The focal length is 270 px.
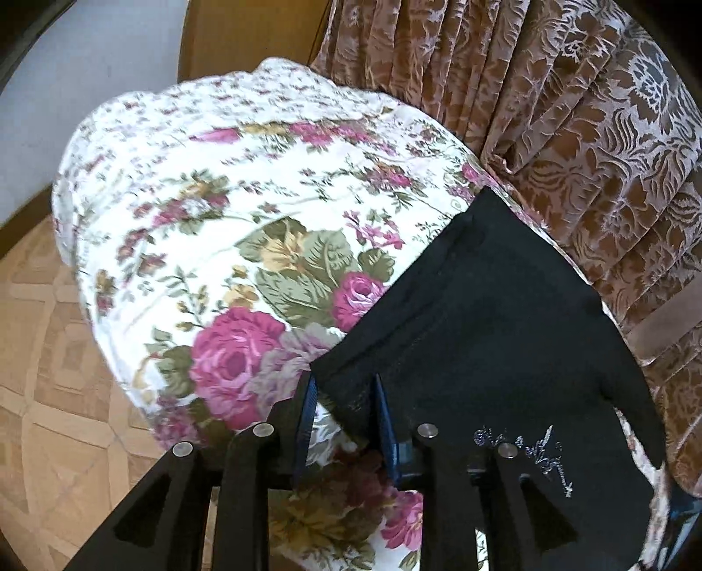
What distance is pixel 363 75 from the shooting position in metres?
0.450

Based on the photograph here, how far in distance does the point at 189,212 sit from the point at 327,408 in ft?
0.532

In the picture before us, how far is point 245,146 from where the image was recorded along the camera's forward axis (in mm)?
231

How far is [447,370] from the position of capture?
171 mm

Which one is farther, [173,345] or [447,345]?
[447,345]

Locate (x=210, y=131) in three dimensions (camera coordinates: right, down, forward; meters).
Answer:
(-0.150, -0.194, 0.227)

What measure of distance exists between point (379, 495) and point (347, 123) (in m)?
0.454

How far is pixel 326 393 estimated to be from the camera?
0.447 ft

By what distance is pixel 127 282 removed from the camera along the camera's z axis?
0.131 m

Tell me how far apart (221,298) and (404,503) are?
154mm

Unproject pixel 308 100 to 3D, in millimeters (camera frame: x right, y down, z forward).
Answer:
(-66, -367, 378)

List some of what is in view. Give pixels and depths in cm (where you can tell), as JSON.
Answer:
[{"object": "black pants", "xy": [482, 316], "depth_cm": 20.6}, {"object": "brown patterned curtain", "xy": [549, 110]}, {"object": "wooden panel", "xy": [246, 35]}, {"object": "white wall", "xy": [87, 65]}]

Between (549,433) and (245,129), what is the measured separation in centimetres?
44.0

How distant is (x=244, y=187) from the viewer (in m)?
0.195

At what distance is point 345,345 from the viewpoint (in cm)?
15.7

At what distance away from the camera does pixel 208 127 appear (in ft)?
0.754

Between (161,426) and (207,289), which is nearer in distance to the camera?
(161,426)

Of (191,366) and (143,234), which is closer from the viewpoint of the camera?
(191,366)
